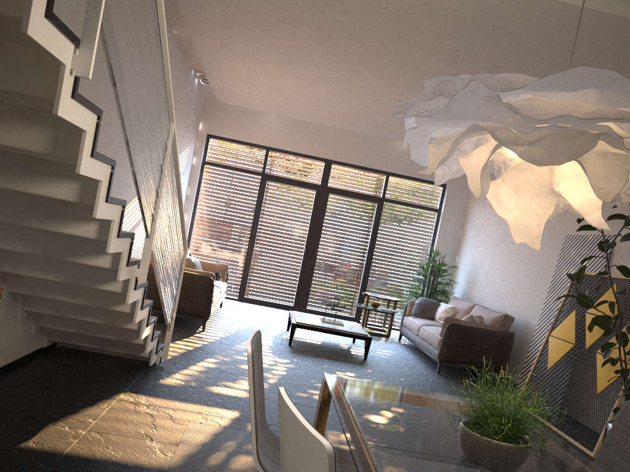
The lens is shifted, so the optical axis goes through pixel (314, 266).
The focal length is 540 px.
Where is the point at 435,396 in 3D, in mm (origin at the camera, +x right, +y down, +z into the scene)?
(589, 635, 2655)

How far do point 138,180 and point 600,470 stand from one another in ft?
8.05

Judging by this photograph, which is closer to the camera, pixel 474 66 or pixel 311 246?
pixel 474 66

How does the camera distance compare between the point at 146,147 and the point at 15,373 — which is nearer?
the point at 146,147

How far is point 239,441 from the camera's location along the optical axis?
3450 millimetres

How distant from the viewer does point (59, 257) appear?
10.1 feet

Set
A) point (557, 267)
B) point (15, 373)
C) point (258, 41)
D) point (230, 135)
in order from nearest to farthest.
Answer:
point (15, 373) → point (258, 41) → point (557, 267) → point (230, 135)

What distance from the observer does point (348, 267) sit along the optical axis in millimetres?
10324

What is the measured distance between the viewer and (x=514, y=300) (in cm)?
759

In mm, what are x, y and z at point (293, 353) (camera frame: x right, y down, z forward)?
(-260, 1037, 6478)

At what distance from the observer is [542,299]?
22.4ft

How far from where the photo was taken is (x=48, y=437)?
2998 millimetres

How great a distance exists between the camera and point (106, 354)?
4.83 m

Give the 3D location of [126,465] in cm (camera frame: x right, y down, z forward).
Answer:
(-99, 104, 285)

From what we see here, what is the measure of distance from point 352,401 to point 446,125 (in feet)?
3.87

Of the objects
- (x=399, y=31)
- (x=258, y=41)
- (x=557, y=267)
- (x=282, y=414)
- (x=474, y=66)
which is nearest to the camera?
(x=282, y=414)

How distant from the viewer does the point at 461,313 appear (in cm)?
823

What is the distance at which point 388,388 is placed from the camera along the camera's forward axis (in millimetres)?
2616

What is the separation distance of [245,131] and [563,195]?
873cm

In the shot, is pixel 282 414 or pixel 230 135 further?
pixel 230 135

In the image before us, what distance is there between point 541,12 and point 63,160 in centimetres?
372

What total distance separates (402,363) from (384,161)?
14.3 feet

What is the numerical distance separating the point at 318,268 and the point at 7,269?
284 inches
